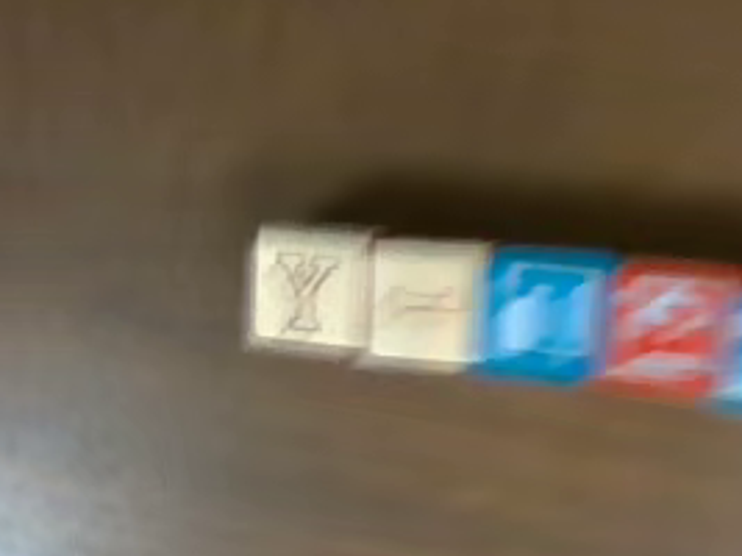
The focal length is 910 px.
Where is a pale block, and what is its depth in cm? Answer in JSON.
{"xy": [423, 268], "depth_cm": 22.8}
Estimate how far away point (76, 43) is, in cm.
27.2
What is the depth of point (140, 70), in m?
0.269
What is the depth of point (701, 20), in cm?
23.5
